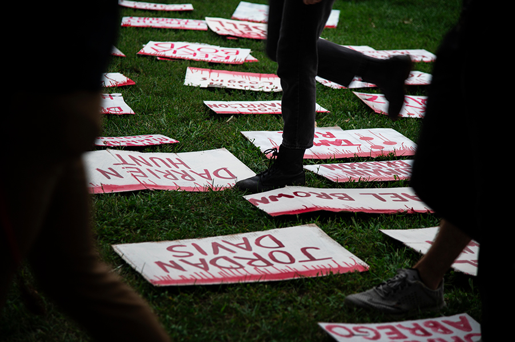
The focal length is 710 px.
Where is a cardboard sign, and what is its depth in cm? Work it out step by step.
Position in the image: (241, 257)
Edges: (116, 251), (363, 262)
Apparent size = sqrt((363 - 116)^2 + (262 - 251)^2) = 247 px
Actual size: about 74.4 cm
Depth = focal length * actual size / apparent size = 710 * 74.4 / 247 = 213.9 cm
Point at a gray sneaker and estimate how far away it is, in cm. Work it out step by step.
Position in the image: (399, 294)
Edges: (346, 299), (443, 292)
Apparent size = sqrt((443 - 346)^2 + (299 - 292)^2) = 97 px
Actual size: about 27.2 cm
Depth = focal length * actual size / apparent size = 710 * 27.2 / 97 = 199.1 cm
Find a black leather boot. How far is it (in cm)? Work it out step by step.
Position in the image: (277, 171)
Edges: (243, 190), (303, 156)
Apparent size = sqrt((303 - 243)^2 + (190 - 156)^2) = 69 px
Actual size: about 25.2 cm
Depth = focal length * actual size / apparent size = 710 * 25.2 / 69 = 259.3 cm
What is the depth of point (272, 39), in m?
2.53
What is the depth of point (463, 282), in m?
2.16
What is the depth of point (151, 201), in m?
2.43
